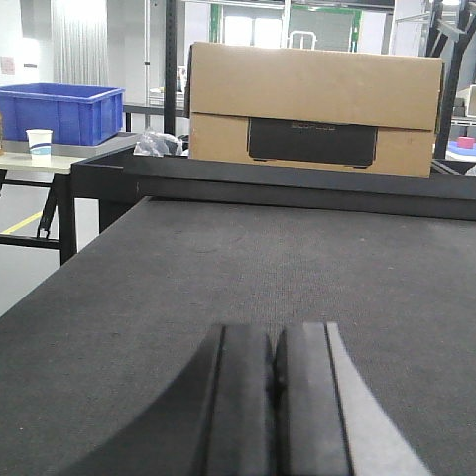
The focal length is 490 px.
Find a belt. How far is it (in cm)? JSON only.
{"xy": [356, 268], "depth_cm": 64.7}
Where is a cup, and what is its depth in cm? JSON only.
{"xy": [39, 142], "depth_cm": 127.7}
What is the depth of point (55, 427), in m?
0.337
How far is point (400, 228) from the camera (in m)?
0.832
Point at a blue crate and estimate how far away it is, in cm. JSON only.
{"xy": [58, 112], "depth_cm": 131.9}
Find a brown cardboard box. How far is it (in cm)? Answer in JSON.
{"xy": [312, 110], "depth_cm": 89.0}
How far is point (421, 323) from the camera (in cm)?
50.8
